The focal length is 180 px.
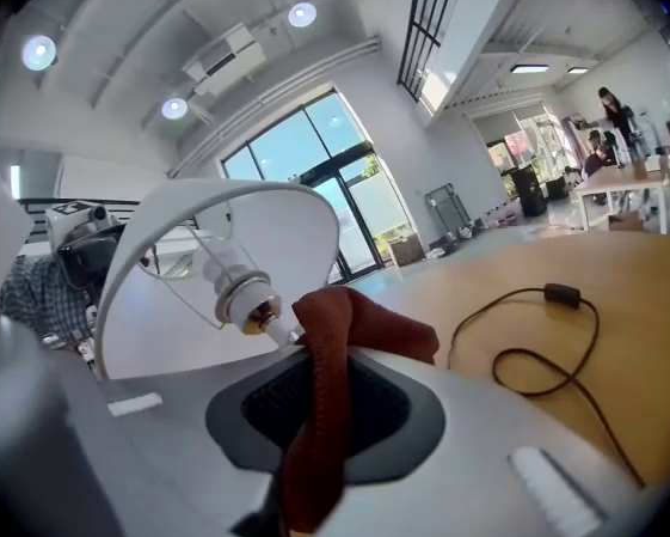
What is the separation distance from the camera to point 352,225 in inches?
142.84

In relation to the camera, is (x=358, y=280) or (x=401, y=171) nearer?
(x=401, y=171)

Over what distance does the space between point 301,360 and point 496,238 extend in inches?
133.26

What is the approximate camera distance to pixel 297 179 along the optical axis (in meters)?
3.60

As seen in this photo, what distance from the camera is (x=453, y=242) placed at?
290.0 centimetres

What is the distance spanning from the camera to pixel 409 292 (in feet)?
1.58

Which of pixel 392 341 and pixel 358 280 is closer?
pixel 392 341

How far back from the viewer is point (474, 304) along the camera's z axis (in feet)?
0.91

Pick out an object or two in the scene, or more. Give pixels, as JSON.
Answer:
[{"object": "cloth", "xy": [315, 415]}]

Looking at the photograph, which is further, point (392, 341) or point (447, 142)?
point (447, 142)

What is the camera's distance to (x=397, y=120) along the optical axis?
2.77 meters

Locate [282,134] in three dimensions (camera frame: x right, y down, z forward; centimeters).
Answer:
(-120.5, -305.3, 340.0)

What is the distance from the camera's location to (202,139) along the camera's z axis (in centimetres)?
308.7

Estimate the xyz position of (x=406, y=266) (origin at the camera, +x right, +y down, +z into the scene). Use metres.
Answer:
(1.307, -0.037, 3.142)

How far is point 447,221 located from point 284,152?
3.72m

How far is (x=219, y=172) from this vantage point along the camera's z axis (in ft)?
11.65

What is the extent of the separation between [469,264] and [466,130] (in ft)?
13.43

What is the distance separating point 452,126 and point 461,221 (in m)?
1.95
